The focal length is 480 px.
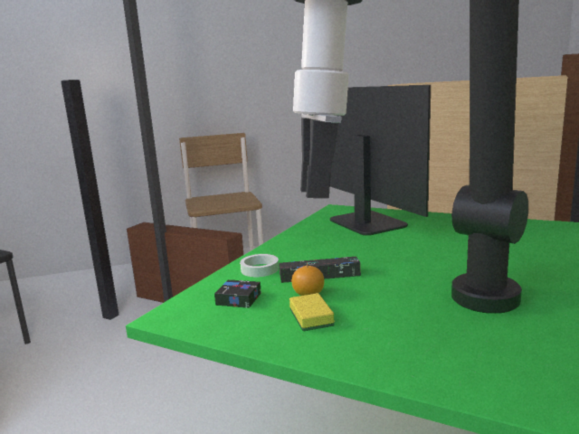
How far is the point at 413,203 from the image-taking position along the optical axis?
1310mm

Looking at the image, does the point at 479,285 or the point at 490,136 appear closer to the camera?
the point at 490,136

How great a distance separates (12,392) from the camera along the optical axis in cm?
194.9

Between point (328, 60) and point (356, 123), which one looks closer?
point (328, 60)

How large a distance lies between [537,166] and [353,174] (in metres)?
1.12

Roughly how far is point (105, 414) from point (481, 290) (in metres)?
1.48

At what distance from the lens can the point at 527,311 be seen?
920mm

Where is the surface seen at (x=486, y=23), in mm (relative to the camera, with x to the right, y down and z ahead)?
(323, -317, 789)

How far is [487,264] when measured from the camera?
0.92 m

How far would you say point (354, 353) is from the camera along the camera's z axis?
2.663ft

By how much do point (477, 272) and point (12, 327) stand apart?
2.44 m

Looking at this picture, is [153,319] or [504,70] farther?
[153,319]

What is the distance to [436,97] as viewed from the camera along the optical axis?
231.6 cm

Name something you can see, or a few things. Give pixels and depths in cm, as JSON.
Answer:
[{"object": "box", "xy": [325, 266], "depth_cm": 111.5}, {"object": "sponge", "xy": [311, 312], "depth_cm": 90.8}]

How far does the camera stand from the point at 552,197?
2.19 m

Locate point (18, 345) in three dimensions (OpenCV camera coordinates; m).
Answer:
(-1.304, 0.621, 2.316)

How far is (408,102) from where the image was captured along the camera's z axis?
1.26 meters

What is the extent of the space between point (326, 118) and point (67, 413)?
1.79 meters
